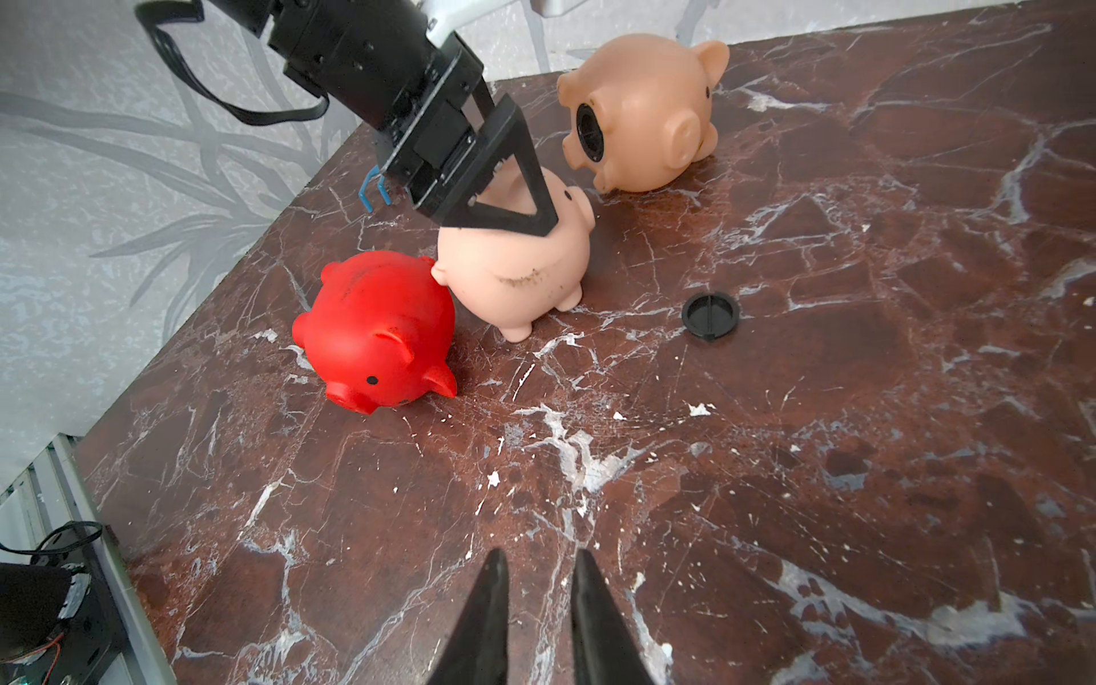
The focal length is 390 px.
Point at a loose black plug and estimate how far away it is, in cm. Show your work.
Position in the image: (709, 313)
Edge pixels: (699, 294), (721, 336)
Size in the image = sqrt((721 - 699)^2 + (336 - 294)^2) = 47 px
Physical size ≈ 3.2 cm
Depth = focal length * physical size / size in the image = 390 * 3.2 / 47 = 26.6 cm
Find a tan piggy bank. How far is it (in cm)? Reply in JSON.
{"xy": [641, 112], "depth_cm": 28.1}
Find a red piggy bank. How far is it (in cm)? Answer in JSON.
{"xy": [373, 332], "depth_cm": 26.0}
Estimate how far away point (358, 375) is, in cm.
26.7
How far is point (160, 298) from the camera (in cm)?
59.3
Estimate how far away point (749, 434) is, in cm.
22.5
